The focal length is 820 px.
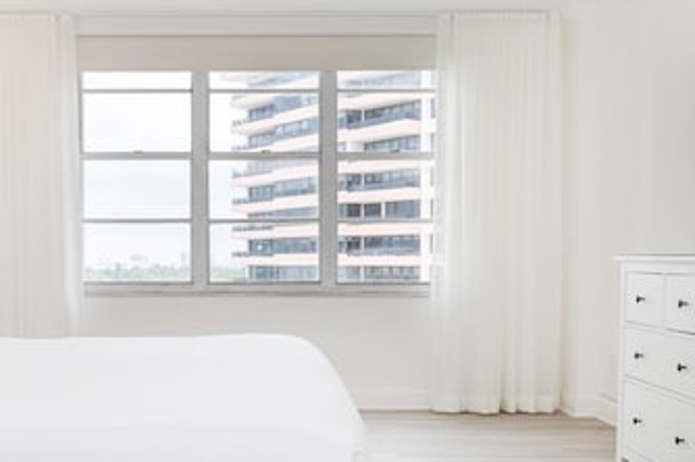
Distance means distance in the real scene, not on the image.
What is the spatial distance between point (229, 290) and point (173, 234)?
542 mm

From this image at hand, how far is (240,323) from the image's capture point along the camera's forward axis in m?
5.31

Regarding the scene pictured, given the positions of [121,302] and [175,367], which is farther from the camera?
[121,302]

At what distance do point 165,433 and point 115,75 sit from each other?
13.3 feet

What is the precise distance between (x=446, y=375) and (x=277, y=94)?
214 centimetres

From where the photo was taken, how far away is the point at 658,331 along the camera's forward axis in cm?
343

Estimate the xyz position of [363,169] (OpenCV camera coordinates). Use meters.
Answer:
(0.09, -0.40, 5.54)

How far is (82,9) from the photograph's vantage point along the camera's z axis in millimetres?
5005

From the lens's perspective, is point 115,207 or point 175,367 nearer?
point 175,367

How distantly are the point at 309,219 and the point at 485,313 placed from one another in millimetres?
1287

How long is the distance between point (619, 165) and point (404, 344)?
5.46ft

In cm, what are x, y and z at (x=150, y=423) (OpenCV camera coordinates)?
(-45, 44, 181)

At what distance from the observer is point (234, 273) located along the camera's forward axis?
5.45m

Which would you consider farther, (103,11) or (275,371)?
(103,11)

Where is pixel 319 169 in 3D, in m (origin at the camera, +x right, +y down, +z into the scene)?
(-0.20, -0.40, 5.51)

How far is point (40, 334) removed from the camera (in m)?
4.93

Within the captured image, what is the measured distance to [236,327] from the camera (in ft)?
17.4

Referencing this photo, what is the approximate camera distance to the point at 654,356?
346cm

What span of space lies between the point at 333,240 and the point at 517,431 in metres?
1.68

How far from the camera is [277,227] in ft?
18.0

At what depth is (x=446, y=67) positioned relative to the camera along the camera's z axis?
536cm
